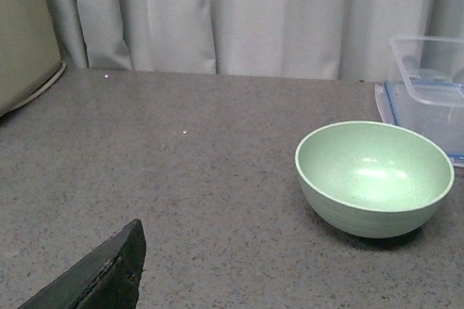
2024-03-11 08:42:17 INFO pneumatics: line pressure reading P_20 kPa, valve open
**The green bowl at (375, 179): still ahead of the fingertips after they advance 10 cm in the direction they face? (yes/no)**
yes

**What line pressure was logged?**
P_20 kPa

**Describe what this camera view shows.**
A shiny pale green bowl sits on a speckled grey-brown surface, with a clear plastic container partly in view behind it at the right. Pale grey fabric hangs in folds across the back. A dark gripper finger pokes in at the lower left, and part of a greenish-beige object is at the upper left.

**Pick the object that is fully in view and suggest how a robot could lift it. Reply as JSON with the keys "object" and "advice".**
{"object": "pale green bowl", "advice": "Pinch the rim with one finger inside and one outside, grip gently, and lift straight up."}

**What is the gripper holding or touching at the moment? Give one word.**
Nothing

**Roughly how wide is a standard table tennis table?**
A standard table tennis table is about 1.5 metres wide.

